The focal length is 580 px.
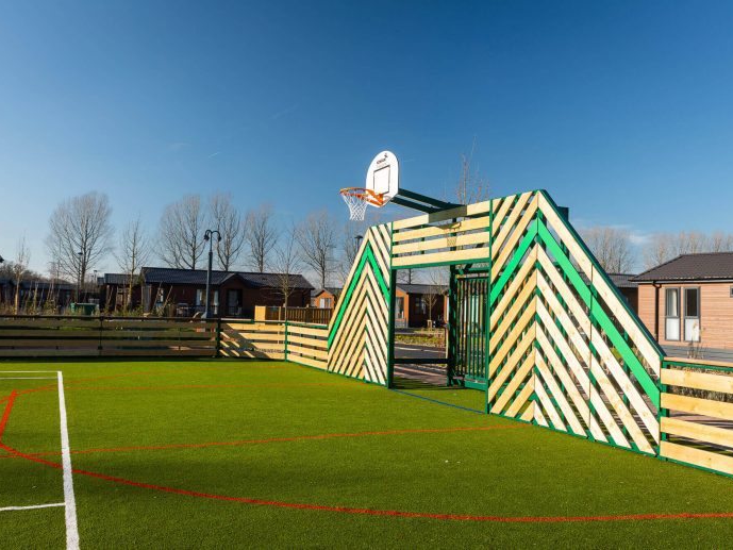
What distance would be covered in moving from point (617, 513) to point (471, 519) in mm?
1204

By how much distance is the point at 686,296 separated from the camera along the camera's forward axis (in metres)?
22.8

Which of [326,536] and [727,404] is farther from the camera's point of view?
[727,404]

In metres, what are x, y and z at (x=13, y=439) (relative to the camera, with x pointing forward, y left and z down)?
(6.56, 3.99, 1.86)

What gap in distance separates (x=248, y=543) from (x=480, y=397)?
23.8 feet

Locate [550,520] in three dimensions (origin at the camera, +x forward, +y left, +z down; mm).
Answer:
(4310, -1384, 1848)

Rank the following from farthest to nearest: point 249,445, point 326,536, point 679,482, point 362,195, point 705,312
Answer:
1. point 705,312
2. point 362,195
3. point 249,445
4. point 679,482
5. point 326,536

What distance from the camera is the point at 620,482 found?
534 cm

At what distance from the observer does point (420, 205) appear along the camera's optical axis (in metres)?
10.9

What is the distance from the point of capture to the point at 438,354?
19938 millimetres

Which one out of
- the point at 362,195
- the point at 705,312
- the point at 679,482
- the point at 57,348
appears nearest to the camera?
the point at 679,482

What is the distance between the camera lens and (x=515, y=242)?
859cm

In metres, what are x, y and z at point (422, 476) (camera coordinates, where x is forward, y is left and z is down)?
(5.43, -0.53, 1.90)

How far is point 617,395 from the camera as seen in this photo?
22.1 feet

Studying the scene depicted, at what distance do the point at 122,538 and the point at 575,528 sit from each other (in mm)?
3166

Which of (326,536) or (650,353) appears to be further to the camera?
(650,353)

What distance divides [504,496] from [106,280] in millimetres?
42405

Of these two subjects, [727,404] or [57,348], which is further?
[57,348]

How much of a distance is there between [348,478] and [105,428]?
3.71m

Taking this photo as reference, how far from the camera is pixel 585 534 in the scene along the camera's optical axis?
13.4 feet

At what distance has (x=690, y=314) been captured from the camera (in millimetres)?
22662

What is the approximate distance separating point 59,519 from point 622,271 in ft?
217

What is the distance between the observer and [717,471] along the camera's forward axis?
560cm
